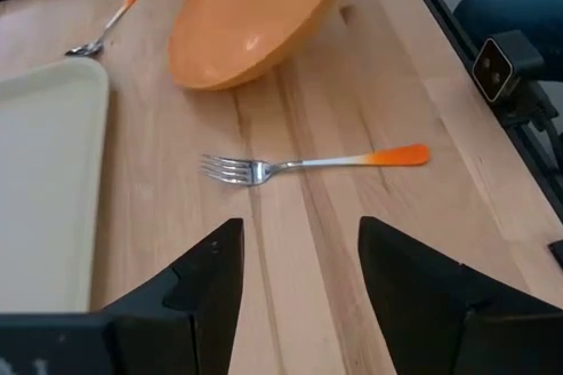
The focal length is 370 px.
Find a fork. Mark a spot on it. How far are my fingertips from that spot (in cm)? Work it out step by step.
Where the fingertips would meet: pixel (302, 237), depth ≈ 11.0 cm
Fork: pixel (246, 173), depth ≈ 35.3 cm
Forward = object depth - fingertip depth = 35.3 - 11.0 = 24.3 cm
Right of the fingertips ≈ -3.1 cm
Down from the fingertips ≈ -1.9 cm
Distance = sqrt(forward^2 + right^2 + down^2) = sqrt(24.3^2 + (-3.1)^2 + (-1.9)^2) = 24.6 cm
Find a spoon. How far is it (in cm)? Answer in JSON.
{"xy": [88, 49], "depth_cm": 49.3}
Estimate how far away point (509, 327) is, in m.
0.049
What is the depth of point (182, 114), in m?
0.405
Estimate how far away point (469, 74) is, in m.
0.353
